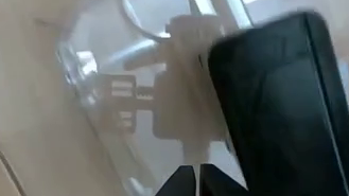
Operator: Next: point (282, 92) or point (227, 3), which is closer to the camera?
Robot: Point (282, 92)
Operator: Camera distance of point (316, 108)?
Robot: About 13.1 centimetres
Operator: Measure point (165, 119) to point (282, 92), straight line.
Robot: About 6.4 centimetres
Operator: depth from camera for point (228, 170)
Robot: About 17.9 centimetres
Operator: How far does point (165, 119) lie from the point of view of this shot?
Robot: About 17.6 centimetres
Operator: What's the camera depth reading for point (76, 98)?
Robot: About 17.6 centimetres
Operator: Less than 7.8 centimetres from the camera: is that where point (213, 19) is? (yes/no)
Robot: No
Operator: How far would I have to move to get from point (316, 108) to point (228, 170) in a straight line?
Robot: About 6.4 centimetres
